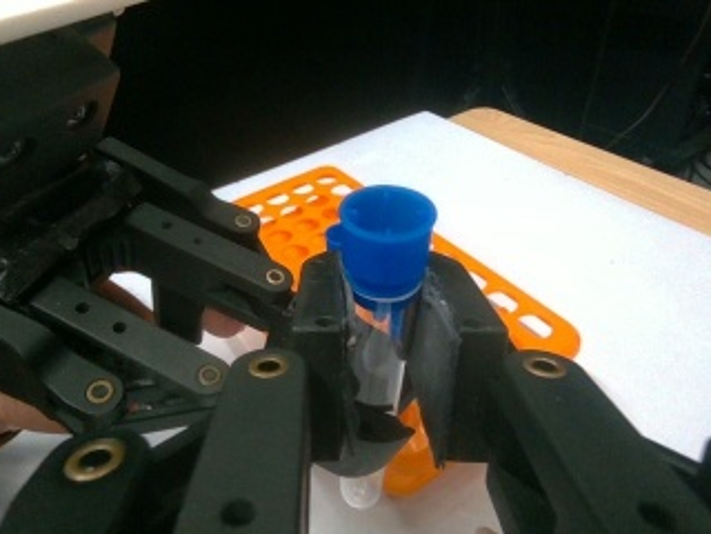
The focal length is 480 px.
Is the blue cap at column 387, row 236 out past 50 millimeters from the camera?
yes
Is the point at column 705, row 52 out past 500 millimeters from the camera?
yes
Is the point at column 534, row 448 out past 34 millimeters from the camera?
yes
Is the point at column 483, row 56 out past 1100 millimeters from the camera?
yes
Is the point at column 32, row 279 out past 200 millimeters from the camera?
no
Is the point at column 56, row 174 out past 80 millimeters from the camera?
yes
